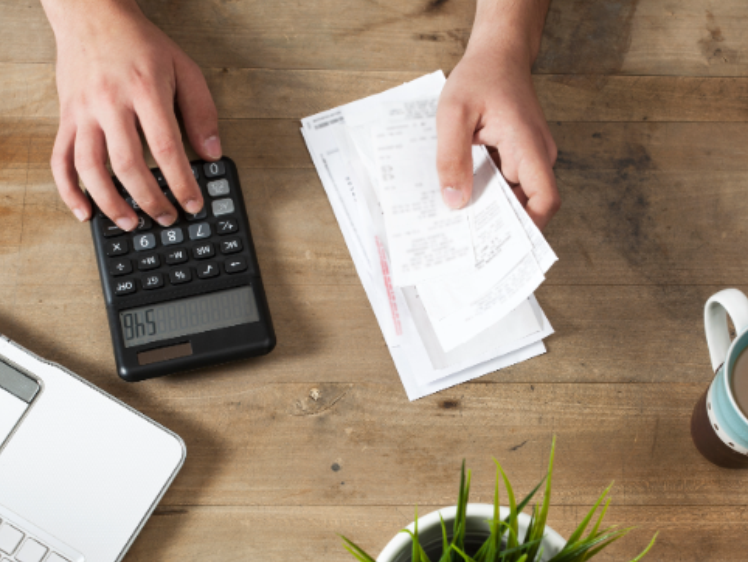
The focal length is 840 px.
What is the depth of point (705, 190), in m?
0.57
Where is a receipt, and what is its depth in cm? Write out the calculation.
Position in the image: (491, 267)
Endpoints: (460, 345), (508, 185)
Span in the image = sqrt((508 - 460)^2 + (345 - 185)^2) = 167 px
Real span ≈ 10.7 cm
Distance = focal length * real span / span in the image = 840 * 10.7 / 167 = 53.8 cm
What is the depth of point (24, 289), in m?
0.56
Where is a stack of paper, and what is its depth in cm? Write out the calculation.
Position in the image: (430, 242)
Endpoints: (356, 103), (498, 367)
Span in the image = sqrt((498 - 356)^2 + (367 - 103)^2) = 300 px
Real span ≈ 19.7 cm
Distance = focal length * real span / span in the image = 840 * 19.7 / 300 = 55.2 cm
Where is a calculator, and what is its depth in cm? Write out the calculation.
Position in the image: (183, 281)
Endpoints: (165, 374), (207, 163)
Span in the image = sqrt((207 - 165)^2 + (374 - 163)^2) = 215 px
Real span ≈ 13.8 cm
Distance = focal length * real span / span in the image = 840 * 13.8 / 215 = 53.9 cm
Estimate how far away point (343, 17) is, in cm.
59.4
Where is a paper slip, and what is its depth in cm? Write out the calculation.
Position in the image: (374, 252)
Endpoints: (334, 109), (477, 376)
Span in the image = sqrt((477 - 334)^2 + (376 - 109)^2) = 303 px
Real span ≈ 20.0 cm
Distance = focal length * real span / span in the image = 840 * 20.0 / 303 = 55.4 cm
